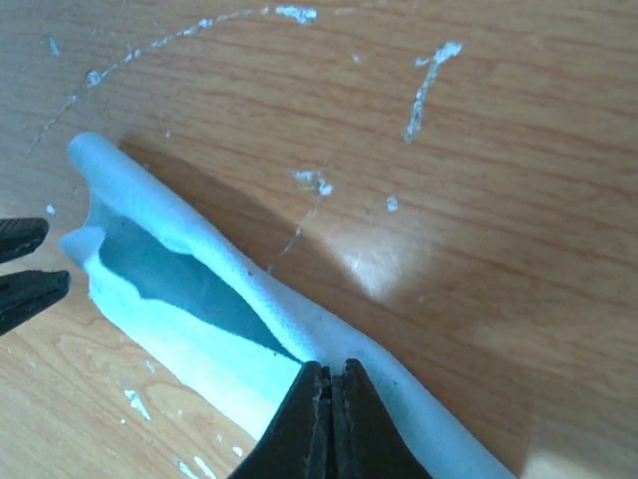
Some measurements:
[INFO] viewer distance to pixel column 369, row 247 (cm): 10.2
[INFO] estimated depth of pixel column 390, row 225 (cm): 9.8
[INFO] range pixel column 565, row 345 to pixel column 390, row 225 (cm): 4.2
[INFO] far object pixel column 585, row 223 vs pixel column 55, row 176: pixel column 55, row 176
